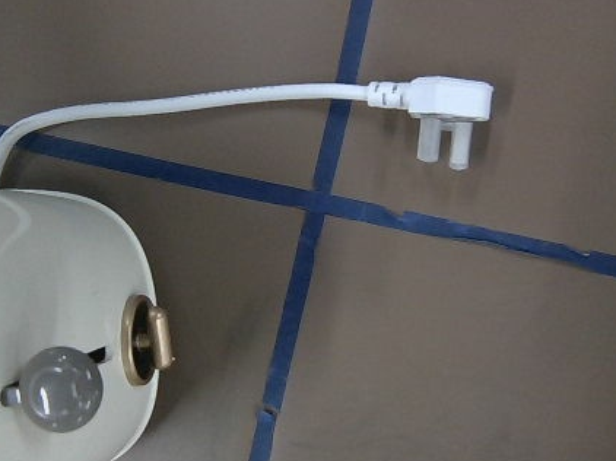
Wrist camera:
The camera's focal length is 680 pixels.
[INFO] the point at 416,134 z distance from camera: 33.1 cm
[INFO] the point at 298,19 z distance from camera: 33.7 cm
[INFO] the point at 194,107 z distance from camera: 33.7 cm
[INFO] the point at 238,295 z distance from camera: 33.6 cm
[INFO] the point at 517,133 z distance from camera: 32.8 cm
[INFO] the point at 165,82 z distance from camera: 34.1 cm
